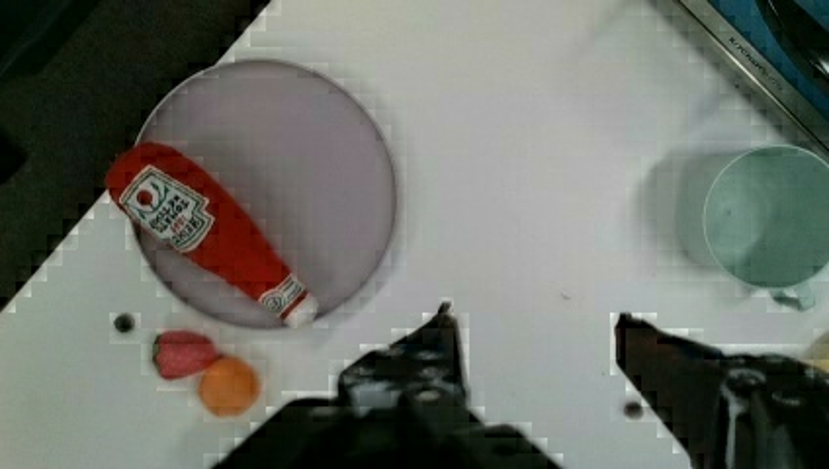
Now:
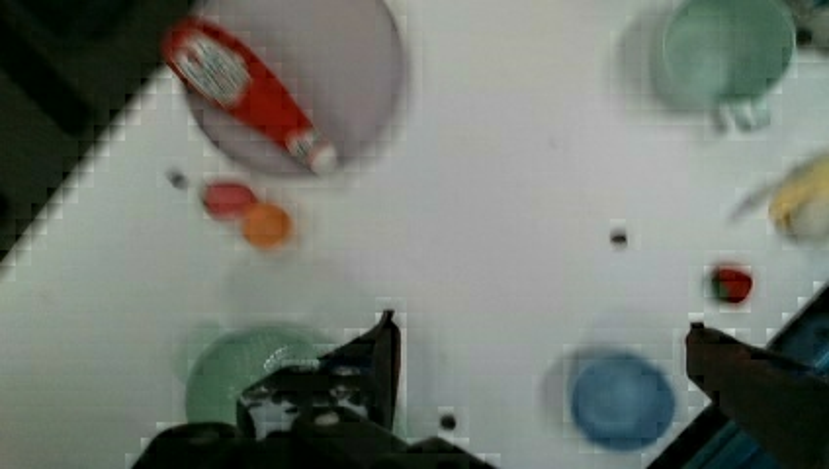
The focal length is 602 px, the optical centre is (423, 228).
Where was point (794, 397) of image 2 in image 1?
on the gripper
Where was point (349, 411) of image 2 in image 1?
on the gripper
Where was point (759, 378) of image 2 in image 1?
on the gripper
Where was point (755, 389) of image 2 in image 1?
on the gripper
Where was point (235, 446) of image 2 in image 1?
on the gripper
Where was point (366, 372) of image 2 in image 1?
on the gripper
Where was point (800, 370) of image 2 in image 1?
on the gripper
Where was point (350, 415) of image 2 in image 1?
on the gripper
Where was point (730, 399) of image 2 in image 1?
on the gripper
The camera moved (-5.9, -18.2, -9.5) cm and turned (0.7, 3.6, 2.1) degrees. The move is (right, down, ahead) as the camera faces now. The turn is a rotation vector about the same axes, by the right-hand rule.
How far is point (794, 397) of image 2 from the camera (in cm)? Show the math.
In image 1: it moves with the camera, so can't triangulate
Depth by eye ~ 12.4 cm
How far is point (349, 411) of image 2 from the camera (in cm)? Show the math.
In image 1: it moves with the camera, so can't triangulate
Depth by eye ~ 10.2 cm
